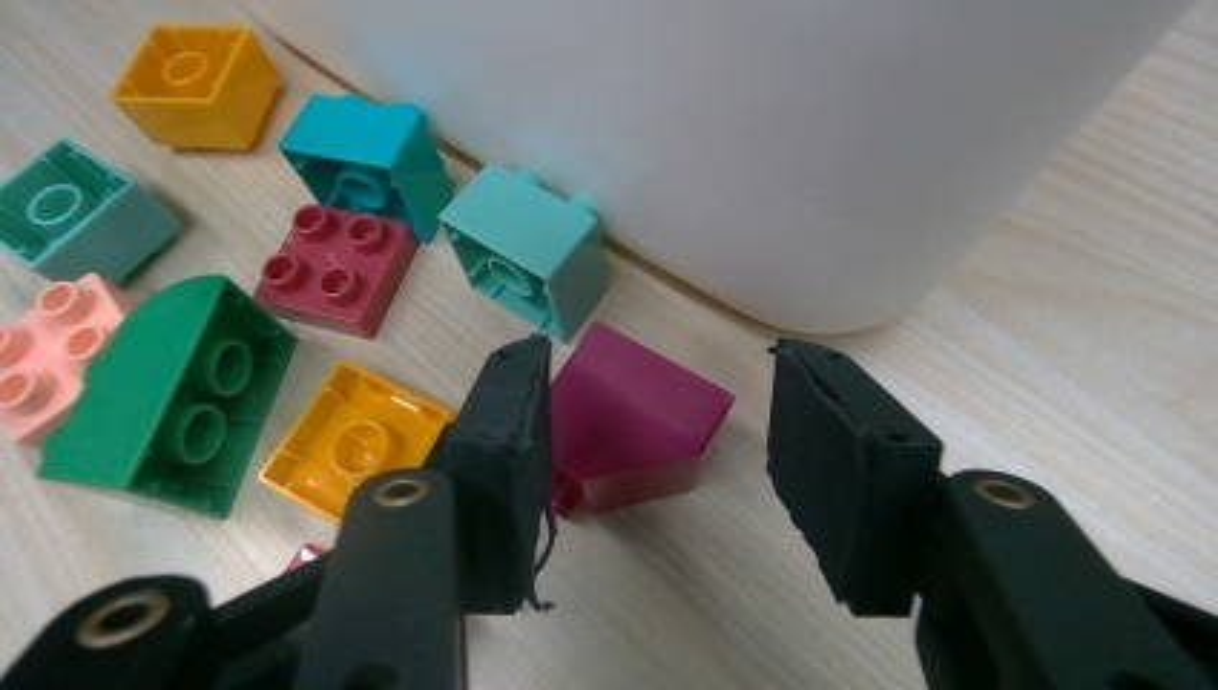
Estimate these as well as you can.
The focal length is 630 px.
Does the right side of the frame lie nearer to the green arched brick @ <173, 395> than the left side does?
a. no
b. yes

a.

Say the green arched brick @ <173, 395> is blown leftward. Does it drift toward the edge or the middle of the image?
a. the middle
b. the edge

b.

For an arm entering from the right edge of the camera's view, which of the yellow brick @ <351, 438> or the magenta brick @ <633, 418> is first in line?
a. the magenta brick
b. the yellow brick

a.

